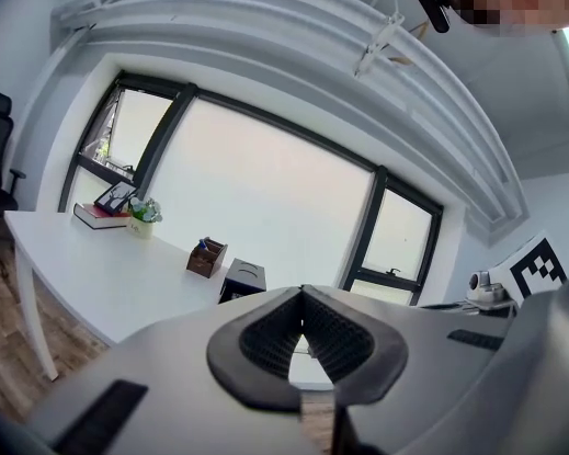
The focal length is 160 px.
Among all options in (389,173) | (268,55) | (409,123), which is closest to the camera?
(268,55)

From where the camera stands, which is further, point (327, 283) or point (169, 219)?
point (327, 283)

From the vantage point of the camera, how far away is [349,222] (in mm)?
1242

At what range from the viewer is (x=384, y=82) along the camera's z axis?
2.037 feet

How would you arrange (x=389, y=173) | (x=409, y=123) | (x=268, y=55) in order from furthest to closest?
(x=389, y=173) > (x=409, y=123) > (x=268, y=55)

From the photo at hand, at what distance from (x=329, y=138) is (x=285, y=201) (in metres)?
0.592

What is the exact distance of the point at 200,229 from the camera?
110.1 cm

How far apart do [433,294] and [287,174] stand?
1.718m

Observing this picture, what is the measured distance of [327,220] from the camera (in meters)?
1.216

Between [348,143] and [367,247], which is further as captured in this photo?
[367,247]

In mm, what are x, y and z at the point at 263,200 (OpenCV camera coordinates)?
(-147, -191, 1146)

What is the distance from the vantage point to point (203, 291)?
522mm

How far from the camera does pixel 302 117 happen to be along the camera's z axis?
3.203ft

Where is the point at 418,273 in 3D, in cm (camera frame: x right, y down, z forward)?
(133.8, 50.8, 137.2)

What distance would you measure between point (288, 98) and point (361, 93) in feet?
1.619

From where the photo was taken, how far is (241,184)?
1.118 meters

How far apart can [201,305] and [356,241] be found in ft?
3.602

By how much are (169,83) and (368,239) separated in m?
2.039

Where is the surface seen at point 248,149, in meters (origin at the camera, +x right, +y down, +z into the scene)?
(-0.270, -0.557, 1.108)

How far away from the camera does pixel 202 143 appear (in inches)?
41.57

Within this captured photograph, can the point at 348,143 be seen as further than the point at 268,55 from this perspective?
Yes

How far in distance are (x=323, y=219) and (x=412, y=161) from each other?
2.594ft

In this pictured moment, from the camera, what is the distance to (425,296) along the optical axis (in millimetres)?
1251
